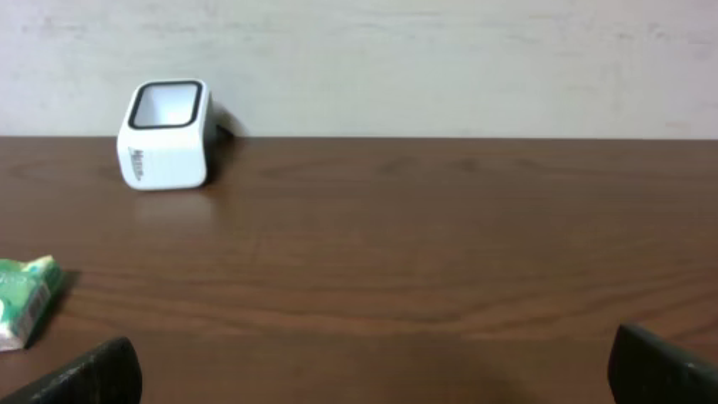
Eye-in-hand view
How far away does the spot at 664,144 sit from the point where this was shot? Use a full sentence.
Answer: The spot at 664,144 has a depth from the camera of 578 millimeters.
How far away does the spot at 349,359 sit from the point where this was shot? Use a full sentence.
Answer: The spot at 349,359 has a depth from the camera of 299 millimeters.
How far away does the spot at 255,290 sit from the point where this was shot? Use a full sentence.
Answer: The spot at 255,290 has a depth from the camera of 358 millimeters.
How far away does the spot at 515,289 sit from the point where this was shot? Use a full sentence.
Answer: The spot at 515,289 has a depth from the camera of 354 millimeters.
